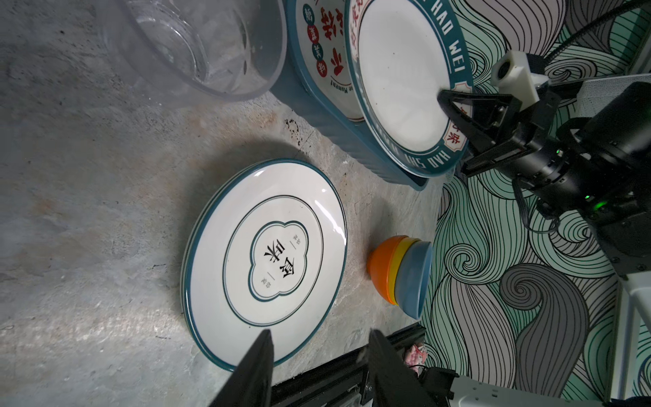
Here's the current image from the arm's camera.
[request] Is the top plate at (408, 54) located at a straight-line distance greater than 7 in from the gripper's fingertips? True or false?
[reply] True
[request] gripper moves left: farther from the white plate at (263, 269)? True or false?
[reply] False
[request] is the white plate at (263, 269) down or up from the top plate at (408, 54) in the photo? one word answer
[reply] Down
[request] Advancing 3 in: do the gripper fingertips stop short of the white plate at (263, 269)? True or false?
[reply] True
